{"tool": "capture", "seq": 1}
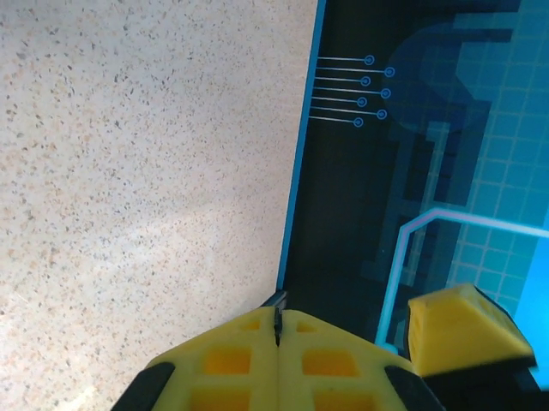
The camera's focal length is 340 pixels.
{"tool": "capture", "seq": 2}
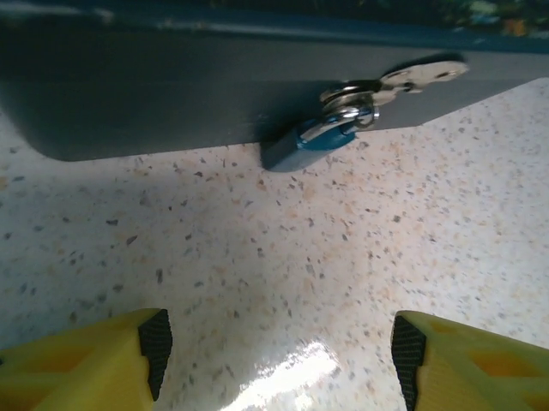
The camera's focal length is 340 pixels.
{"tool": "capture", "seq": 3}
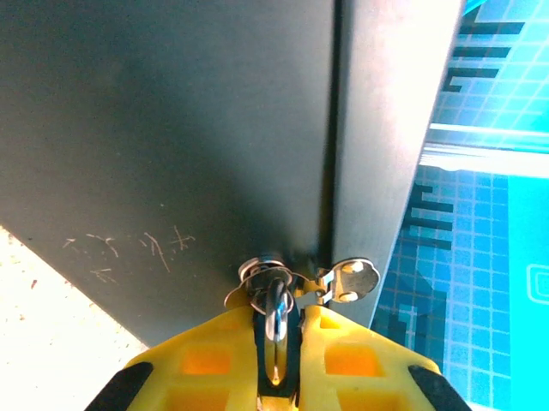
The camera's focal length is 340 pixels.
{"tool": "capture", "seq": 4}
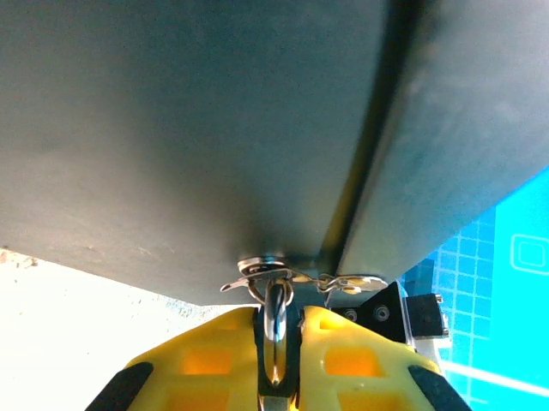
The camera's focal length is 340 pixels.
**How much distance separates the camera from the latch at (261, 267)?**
Approximately 80 mm

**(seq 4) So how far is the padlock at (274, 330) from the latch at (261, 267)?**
Approximately 15 mm

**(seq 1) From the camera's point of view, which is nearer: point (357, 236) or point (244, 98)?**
Point (244, 98)

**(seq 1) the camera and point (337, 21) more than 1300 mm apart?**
No

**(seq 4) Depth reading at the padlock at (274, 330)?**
Approximately 70 mm

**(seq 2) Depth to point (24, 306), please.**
Approximately 89 mm

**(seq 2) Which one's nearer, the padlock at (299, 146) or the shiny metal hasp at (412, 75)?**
The shiny metal hasp

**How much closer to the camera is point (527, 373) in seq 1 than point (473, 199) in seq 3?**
565 mm

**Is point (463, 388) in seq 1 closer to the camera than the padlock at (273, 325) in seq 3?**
No

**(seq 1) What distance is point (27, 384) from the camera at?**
Approximately 223 mm

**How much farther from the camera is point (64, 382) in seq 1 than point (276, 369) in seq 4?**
181 mm

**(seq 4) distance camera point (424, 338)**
Approximately 176 mm

